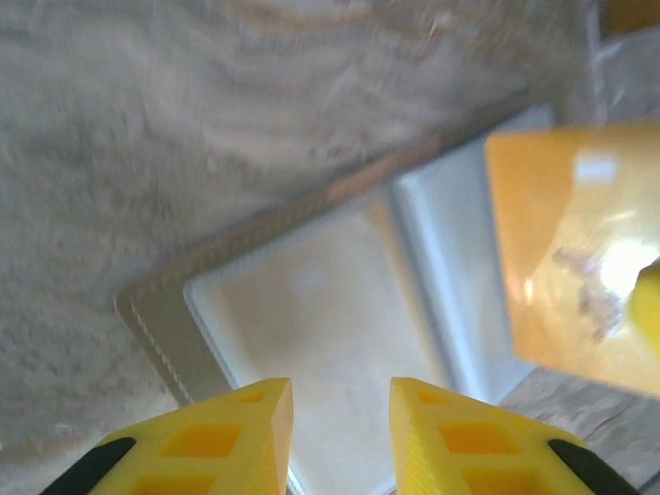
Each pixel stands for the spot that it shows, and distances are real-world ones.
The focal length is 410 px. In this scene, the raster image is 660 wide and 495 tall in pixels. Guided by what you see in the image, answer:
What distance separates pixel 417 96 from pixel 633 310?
8.6 cm

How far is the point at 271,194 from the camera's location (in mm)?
109

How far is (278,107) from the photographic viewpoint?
10.6cm

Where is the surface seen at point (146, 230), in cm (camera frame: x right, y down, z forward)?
(-4.5, -0.4, 9.6)

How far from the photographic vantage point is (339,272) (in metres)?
0.121

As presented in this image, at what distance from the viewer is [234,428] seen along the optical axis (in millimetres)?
69

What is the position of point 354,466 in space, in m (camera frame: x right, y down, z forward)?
(0.007, 0.074, 0.137)

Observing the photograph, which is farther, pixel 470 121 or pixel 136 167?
pixel 470 121

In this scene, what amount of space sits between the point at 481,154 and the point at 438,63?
0.034m

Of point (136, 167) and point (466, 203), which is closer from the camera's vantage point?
point (136, 167)

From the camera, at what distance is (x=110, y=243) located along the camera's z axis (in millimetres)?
93

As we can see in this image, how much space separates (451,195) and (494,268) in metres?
0.036

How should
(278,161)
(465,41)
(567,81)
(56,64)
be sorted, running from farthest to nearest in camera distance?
(567,81)
(465,41)
(278,161)
(56,64)

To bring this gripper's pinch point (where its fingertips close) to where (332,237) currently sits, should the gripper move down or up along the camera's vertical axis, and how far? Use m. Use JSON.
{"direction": "up", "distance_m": 0.038}

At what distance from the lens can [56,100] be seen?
0.275ft

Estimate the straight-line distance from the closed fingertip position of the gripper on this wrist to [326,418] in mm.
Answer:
38

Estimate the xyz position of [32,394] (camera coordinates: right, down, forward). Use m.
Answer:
(-0.069, 0.033, 0.091)

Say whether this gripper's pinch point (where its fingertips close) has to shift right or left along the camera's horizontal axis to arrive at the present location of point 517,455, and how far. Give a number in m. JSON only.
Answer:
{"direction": "right", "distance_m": 0.025}

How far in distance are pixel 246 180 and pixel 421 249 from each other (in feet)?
0.203

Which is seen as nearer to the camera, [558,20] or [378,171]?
[378,171]

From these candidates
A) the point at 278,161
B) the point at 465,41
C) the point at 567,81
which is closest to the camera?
the point at 278,161

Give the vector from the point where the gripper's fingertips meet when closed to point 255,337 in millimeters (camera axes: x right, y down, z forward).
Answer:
(-23, -10, 19)

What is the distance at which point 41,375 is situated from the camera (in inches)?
3.59

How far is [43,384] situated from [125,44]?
7.9 centimetres

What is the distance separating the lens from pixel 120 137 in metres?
0.090

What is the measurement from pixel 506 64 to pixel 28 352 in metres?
0.162

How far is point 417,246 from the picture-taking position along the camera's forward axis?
0.134 meters
